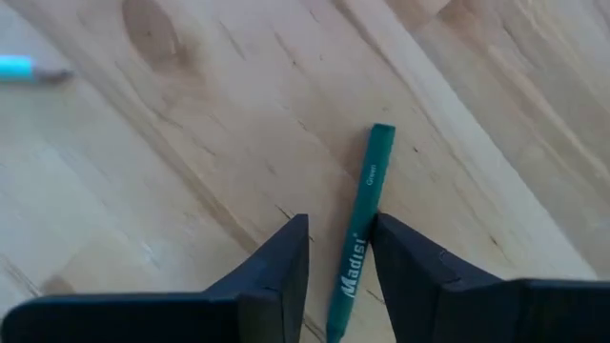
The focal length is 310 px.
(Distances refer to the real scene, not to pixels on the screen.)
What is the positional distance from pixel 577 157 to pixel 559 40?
36mm

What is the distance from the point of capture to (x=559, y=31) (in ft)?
0.295

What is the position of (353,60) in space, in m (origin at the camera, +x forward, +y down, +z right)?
(0.097, -0.036, 0.014)

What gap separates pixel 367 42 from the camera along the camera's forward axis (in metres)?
0.096

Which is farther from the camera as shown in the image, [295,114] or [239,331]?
[295,114]

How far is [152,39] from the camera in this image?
103mm

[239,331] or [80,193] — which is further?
[80,193]

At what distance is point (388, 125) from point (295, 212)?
0.043 metres

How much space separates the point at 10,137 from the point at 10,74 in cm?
2.3

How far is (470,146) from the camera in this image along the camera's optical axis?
9.8 centimetres

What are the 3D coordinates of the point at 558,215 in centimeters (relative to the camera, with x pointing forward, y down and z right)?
(9.8, 1.4, 8.0)

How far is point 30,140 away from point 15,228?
3.7 cm

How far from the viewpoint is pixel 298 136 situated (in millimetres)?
103

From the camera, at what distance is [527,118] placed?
0.095 m

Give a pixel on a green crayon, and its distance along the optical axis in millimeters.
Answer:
(362, 219), 99 millimeters

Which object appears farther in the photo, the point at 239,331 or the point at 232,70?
the point at 232,70

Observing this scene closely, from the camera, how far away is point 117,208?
11.5cm

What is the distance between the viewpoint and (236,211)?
0.361 ft
